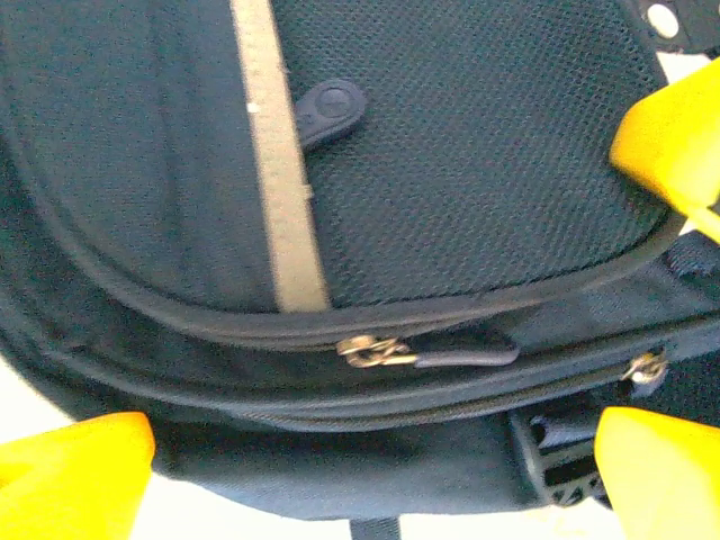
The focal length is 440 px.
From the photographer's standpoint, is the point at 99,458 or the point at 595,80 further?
the point at 595,80

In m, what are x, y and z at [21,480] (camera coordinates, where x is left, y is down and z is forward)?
(0.052, 0.033, 0.068)

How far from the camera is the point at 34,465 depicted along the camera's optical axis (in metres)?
0.071

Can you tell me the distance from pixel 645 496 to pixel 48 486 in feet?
0.320

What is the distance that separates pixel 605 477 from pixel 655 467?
1.6cm

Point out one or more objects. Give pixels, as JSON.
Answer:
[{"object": "backpack", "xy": [473, 147]}]

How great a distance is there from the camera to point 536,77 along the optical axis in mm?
122

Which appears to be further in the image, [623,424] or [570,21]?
[570,21]

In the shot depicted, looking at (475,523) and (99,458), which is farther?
(475,523)

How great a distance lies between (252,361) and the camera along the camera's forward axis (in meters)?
0.116

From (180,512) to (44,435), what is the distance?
0.137m

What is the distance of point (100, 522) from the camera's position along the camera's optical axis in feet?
0.254

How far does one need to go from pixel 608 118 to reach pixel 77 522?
151 millimetres

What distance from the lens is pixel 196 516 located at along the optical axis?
193 mm

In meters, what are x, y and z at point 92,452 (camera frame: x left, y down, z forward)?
(0.046, 0.032, 0.076)

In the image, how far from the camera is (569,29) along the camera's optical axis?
0.127 metres

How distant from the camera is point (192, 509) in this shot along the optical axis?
7.59 inches

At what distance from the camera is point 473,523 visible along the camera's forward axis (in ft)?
0.668
